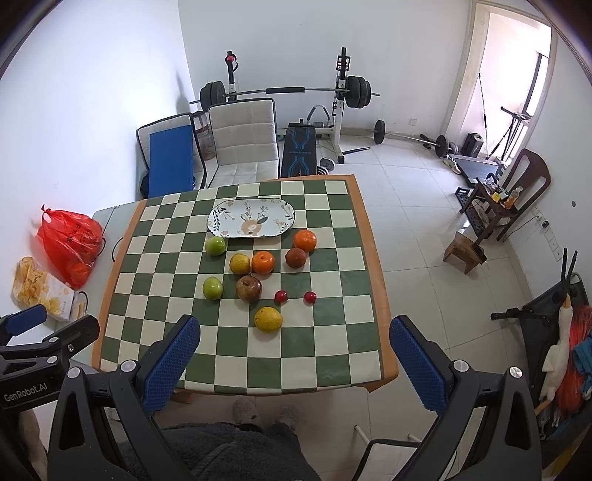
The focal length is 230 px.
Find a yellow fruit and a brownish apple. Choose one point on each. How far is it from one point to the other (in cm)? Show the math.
Yellow fruit: pixel (267, 319), depth ≈ 49.7 cm
Brownish apple: pixel (249, 288), depth ≈ 54.0 cm
Offset in the image plane ≈ 8.1 cm
Depth offset = 54.0 - 49.7 = 4.3 cm
Distance = sqrt(offset in the image plane^2 + depth offset^2) = sqrt(8.1^2 + 4.3^2) = 9.2 cm
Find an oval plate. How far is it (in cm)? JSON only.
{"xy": [252, 222], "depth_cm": 71.0}
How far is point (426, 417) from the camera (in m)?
0.878
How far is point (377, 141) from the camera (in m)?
2.279
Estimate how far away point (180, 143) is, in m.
1.124
